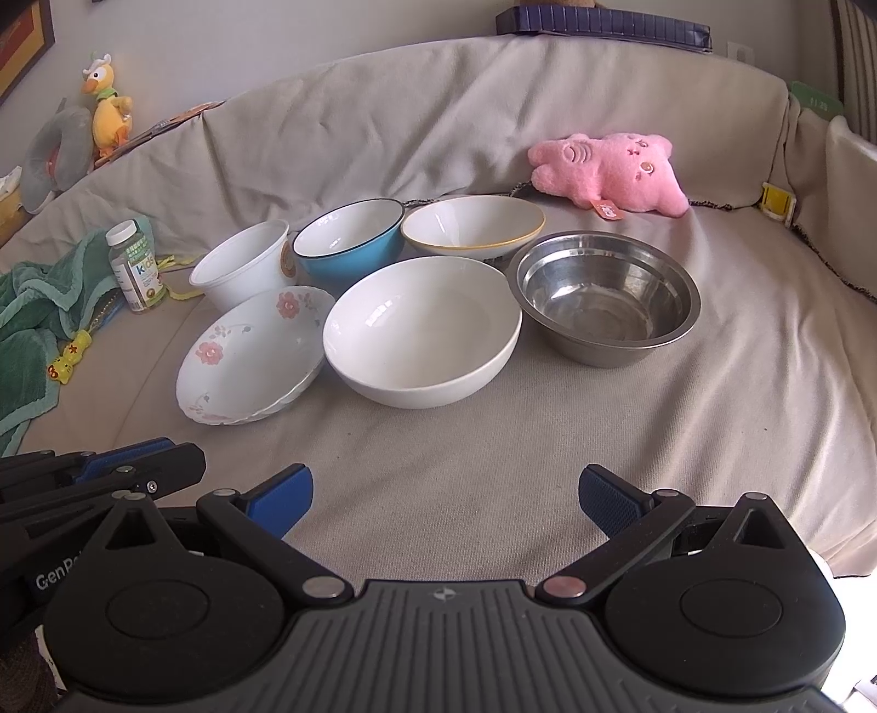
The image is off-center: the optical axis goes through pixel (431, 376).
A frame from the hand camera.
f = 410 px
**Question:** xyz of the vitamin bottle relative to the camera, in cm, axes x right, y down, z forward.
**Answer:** -52.0, -17.1, 52.7

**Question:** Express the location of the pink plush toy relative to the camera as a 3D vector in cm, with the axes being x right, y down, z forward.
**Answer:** 23.2, -28.1, 51.1

